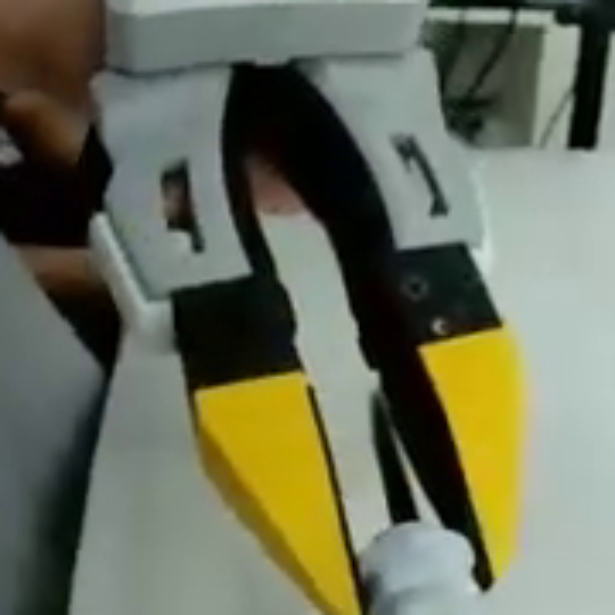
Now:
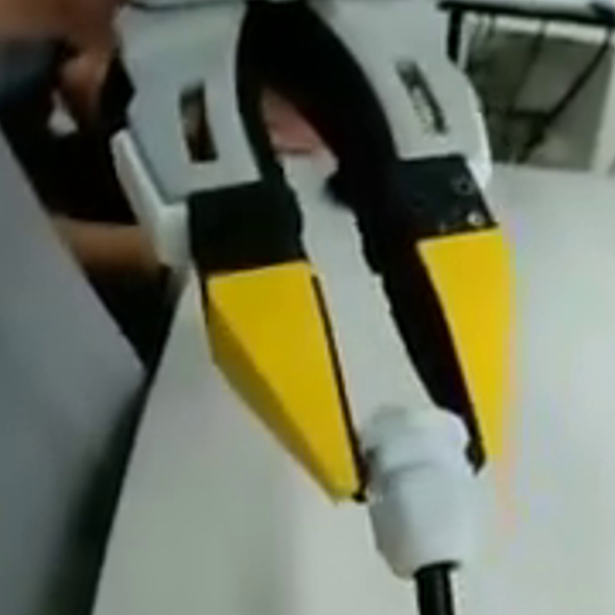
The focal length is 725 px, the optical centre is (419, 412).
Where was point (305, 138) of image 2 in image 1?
moved
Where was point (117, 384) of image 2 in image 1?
[78, 389]
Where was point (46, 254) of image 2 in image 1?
[9, 286]
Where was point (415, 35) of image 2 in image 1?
moved
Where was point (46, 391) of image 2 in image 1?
[8, 417]
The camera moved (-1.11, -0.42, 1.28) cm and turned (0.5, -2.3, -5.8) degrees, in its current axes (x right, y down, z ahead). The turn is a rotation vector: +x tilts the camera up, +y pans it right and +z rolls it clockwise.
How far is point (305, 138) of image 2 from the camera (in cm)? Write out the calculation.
In image 1: it moved, so can't triangulate
Depth by eye ≈ 20.8 cm
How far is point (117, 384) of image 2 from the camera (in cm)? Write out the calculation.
In image 1: (78, 389)
Lens distortion: too large to triangulate
Depth by eye ≈ 31.2 cm
